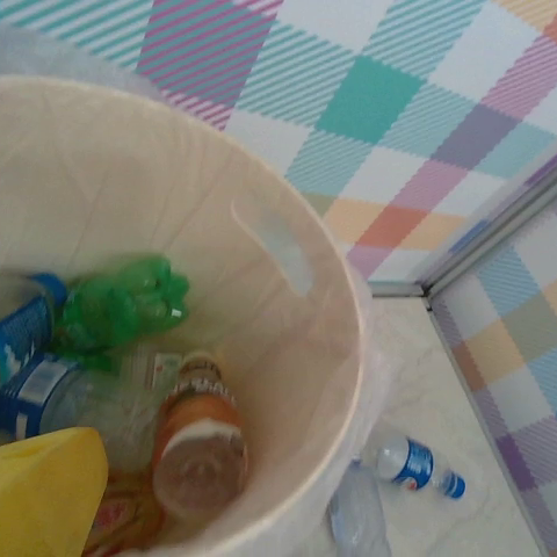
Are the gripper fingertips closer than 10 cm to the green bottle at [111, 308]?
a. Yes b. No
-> b.
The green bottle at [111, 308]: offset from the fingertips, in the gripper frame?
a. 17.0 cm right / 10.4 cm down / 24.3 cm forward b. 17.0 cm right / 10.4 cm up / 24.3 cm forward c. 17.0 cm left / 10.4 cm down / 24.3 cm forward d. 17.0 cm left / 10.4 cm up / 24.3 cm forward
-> c.
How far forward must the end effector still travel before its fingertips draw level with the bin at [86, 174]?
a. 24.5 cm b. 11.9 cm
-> a.
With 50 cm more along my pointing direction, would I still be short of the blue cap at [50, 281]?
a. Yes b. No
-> b.
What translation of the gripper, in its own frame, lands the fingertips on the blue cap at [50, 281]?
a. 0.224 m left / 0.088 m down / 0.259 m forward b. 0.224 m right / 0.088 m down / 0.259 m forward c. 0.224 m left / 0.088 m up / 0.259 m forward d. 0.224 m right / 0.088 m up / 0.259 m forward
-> a.
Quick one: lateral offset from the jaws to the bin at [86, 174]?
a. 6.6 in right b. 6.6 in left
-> b.
